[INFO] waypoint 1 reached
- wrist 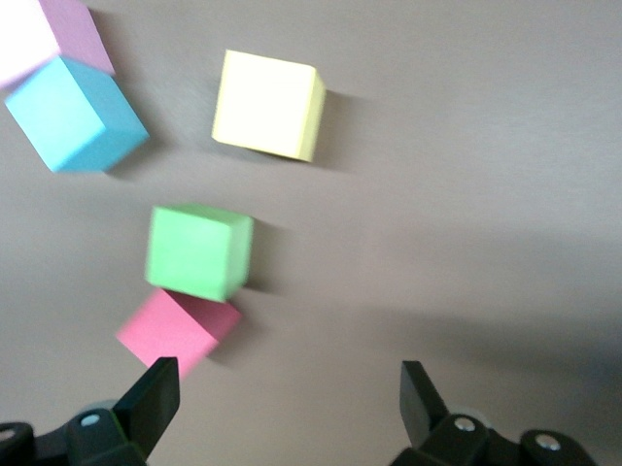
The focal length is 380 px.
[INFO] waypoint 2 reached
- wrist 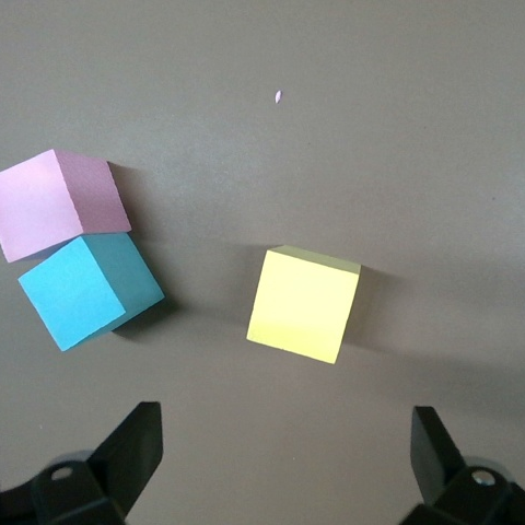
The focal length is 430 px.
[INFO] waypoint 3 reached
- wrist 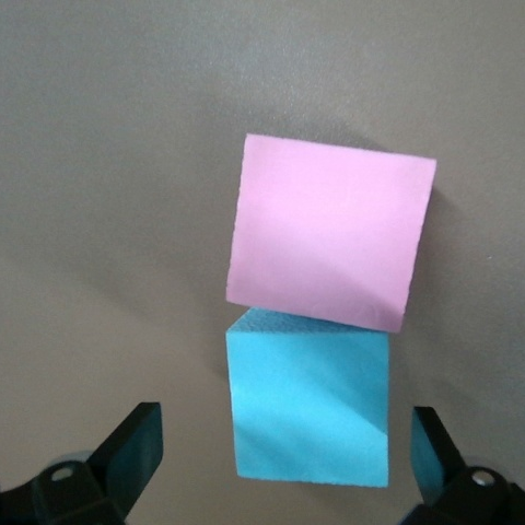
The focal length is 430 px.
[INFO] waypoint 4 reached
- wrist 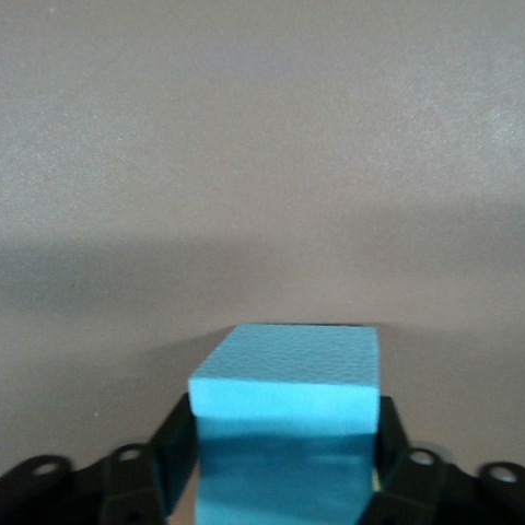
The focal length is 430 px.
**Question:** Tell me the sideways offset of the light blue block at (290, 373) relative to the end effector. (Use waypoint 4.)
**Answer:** 0.3 centimetres right.

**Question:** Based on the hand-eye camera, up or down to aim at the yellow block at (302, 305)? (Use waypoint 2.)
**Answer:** Up.

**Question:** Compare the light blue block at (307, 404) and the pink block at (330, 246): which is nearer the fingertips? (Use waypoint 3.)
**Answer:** The light blue block.

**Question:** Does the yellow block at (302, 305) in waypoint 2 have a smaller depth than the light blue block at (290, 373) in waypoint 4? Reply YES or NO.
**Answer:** NO.

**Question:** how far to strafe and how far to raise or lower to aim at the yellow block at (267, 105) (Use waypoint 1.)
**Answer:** 2.1 centimetres left, then 14.2 centimetres up.

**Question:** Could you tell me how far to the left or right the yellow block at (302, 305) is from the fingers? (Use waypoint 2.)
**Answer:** 0.3 centimetres right.

